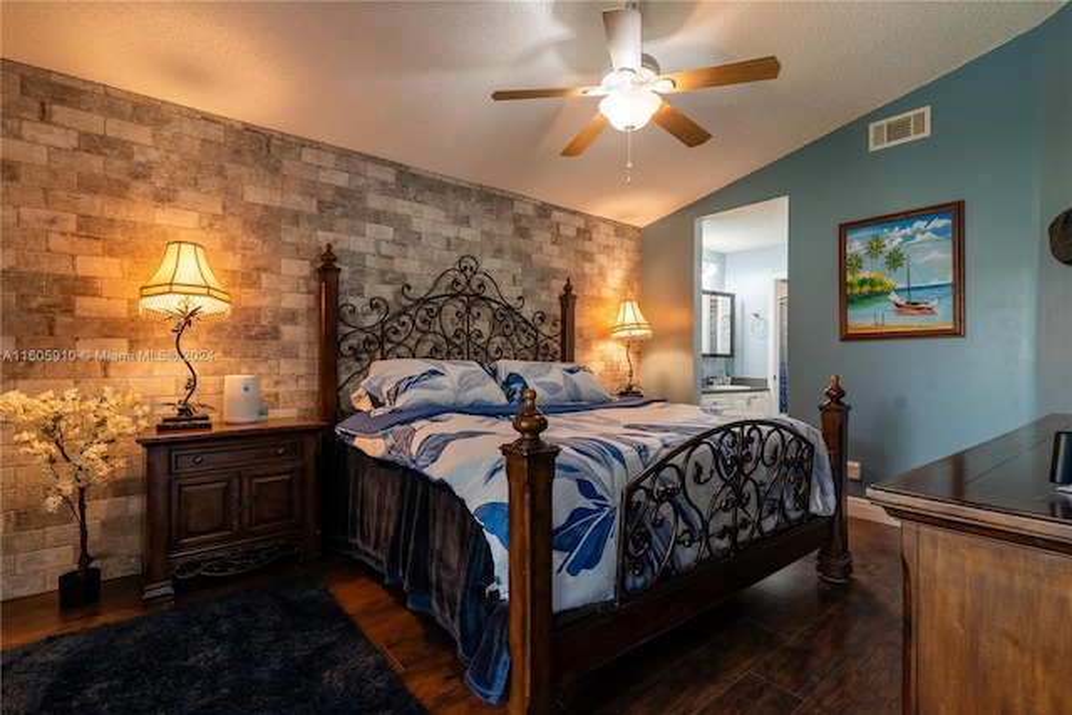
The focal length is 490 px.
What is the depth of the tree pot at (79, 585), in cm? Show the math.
Opposite edges: (58, 588), (100, 588)
True size: about 18.7 cm
Size in the image = 100 - 58 = 42 px
Distance from the camera = focal length * true size / size in the image = 490 * 18.7 / 42 = 218.2 cm
